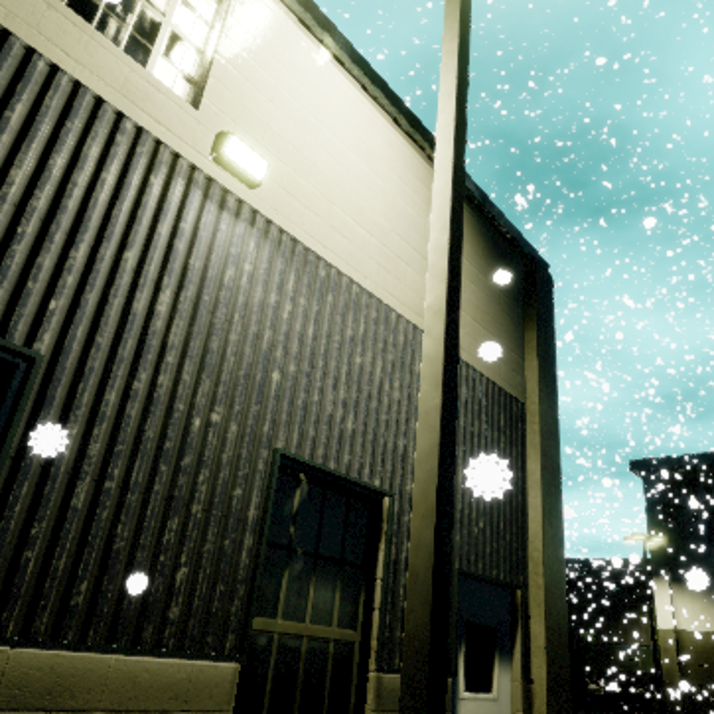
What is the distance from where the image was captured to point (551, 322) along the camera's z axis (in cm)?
990

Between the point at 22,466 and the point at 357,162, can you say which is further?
the point at 357,162

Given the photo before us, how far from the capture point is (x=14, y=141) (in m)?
3.98

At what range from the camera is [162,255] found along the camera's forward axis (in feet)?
15.4

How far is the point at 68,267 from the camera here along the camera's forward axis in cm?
410

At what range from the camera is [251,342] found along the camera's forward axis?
5193 millimetres

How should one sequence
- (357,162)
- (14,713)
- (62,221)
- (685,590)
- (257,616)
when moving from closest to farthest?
(14,713)
(62,221)
(257,616)
(357,162)
(685,590)

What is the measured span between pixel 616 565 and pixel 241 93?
19.5 ft

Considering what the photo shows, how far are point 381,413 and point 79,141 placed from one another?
11.8 ft

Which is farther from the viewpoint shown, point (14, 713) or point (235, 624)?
point (235, 624)

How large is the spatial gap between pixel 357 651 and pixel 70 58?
206 inches

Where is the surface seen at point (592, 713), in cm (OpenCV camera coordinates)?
(1260, 1881, 3404)

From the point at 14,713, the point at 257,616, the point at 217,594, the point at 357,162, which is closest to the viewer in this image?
the point at 14,713

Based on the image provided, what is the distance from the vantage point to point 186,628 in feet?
14.1

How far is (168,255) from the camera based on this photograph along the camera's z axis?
472 centimetres

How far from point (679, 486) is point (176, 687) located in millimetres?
45076

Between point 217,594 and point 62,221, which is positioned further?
point 217,594

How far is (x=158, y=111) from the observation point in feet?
16.1

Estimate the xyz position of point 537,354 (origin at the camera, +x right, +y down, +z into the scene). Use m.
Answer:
(2.68, -0.07, 9.22)

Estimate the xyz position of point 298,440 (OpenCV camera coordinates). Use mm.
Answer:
(-480, 689, 5395)

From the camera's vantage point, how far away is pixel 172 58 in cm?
531

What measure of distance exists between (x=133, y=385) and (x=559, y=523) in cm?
640

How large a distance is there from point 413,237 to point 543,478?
3.72 m
